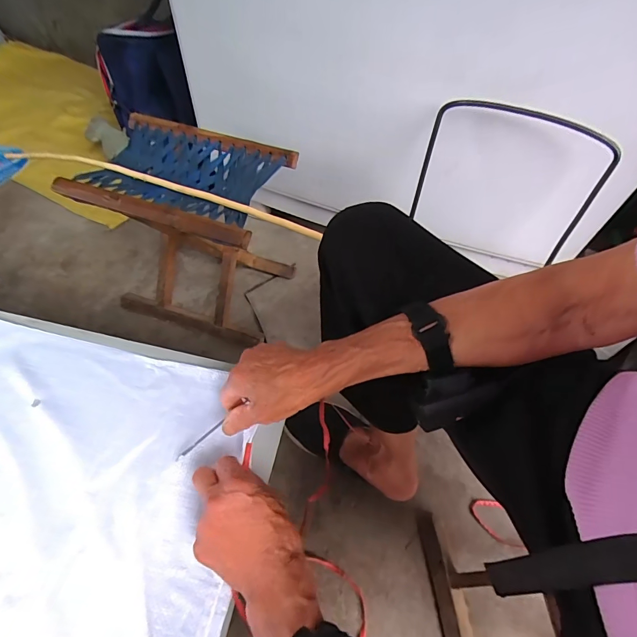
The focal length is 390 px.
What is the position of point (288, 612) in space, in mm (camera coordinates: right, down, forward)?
(-21, 202, 270)

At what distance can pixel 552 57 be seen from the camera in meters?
0.536

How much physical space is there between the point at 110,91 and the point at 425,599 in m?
1.200

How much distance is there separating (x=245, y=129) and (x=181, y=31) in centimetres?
18.5

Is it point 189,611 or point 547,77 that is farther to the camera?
point 547,77

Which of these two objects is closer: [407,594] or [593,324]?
[593,324]

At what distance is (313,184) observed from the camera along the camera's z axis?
784mm

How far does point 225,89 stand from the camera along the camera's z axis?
71.8cm

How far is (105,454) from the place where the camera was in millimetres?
404

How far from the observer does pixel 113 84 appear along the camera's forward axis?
0.901 metres

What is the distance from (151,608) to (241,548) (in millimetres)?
109

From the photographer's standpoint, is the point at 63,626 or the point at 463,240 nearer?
the point at 63,626

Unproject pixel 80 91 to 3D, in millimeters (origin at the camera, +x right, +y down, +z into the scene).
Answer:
(-675, -645, 1114)

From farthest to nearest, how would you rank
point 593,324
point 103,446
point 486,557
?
point 486,557 > point 103,446 > point 593,324

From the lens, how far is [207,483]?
1.139 ft

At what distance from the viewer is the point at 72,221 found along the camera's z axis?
0.897 metres

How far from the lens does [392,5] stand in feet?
1.528

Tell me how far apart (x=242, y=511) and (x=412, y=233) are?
0.303 metres

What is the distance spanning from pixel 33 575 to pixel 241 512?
0.199 meters

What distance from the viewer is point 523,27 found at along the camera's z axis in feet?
1.617

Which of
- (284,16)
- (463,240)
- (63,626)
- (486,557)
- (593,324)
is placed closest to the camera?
(593,324)

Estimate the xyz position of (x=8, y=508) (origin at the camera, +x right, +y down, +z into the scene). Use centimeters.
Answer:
(-29.0, 17.8, 36.8)

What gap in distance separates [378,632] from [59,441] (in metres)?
0.494
